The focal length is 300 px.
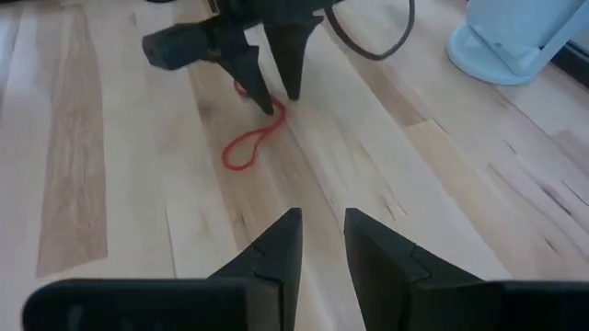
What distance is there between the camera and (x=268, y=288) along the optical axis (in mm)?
46

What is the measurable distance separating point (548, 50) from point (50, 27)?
56.1 cm

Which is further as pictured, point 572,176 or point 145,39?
point 572,176

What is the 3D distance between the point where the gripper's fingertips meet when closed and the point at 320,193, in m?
0.14

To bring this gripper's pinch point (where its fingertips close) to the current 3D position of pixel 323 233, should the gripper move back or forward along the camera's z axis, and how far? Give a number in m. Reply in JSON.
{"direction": "forward", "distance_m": 0.116}

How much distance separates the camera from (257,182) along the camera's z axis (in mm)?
250

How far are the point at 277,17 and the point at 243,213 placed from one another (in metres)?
0.16

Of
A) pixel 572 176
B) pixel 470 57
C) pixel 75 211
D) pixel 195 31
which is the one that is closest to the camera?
pixel 195 31

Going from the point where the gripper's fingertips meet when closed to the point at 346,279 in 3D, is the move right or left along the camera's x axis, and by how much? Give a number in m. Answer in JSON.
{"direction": "right", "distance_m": 0.025}

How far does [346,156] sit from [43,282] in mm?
243

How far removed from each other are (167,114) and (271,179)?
0.13 metres

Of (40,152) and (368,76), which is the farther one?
(368,76)

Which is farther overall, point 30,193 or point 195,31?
point 30,193

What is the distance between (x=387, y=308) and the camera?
69 millimetres

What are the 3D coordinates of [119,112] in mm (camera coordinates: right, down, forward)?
(-173, -55, 291)

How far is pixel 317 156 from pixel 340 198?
0.04m

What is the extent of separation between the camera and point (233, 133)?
0.28 meters

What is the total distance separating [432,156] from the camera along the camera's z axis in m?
0.27

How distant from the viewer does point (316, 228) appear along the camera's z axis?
22.8cm

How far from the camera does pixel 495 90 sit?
32.1 cm

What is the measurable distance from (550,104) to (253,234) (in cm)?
33.3

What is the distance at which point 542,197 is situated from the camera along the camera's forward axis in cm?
24.8

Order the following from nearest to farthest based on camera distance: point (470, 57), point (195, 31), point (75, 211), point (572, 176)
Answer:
1. point (195, 31)
2. point (75, 211)
3. point (572, 176)
4. point (470, 57)

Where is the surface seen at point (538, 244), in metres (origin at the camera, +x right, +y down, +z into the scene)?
(0.184, 0.057, 0.225)

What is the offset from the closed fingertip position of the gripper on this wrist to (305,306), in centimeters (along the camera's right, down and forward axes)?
(-0.4, 7.3, 8.8)

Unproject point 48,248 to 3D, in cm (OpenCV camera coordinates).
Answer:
(-17.9, 5.8, 21.4)

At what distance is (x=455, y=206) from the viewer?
24.1 centimetres
